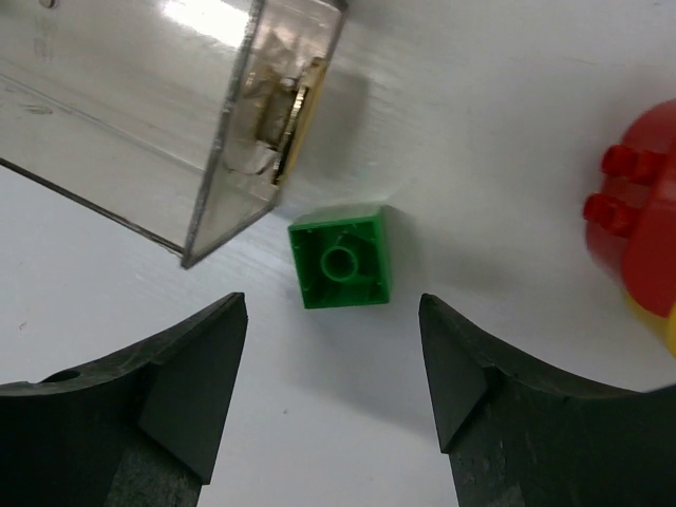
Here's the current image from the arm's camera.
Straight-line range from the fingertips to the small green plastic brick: 22 mm.
